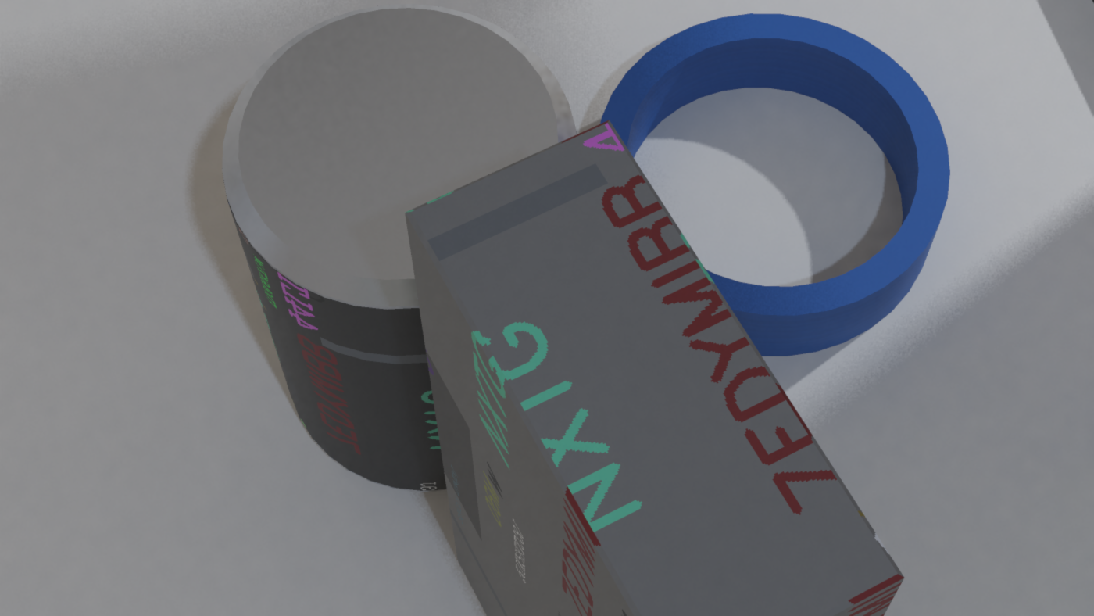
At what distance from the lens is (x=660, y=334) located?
0.278 m

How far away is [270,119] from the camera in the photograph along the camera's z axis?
0.371m

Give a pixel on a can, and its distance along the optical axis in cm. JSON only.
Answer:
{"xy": [345, 195], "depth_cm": 36.3}

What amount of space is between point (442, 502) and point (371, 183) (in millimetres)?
114

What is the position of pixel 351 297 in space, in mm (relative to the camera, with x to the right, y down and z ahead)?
(-39, -2, 356)

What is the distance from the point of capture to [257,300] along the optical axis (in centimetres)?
47.6

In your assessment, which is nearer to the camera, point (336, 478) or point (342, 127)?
point (342, 127)

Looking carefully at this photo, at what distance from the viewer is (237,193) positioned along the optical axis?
366 millimetres

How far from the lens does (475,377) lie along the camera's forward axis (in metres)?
0.296

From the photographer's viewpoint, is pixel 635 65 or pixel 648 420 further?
pixel 635 65

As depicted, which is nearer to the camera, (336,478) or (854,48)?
(336,478)

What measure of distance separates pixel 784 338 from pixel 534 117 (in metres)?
0.118

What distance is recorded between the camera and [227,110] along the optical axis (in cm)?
50.3

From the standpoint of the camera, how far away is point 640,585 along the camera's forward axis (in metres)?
0.259

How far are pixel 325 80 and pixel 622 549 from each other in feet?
0.499

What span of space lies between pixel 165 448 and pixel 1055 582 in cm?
22.5

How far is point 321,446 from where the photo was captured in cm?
45.0

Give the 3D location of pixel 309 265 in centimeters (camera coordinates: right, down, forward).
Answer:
(-4.7, -0.8, 35.7)
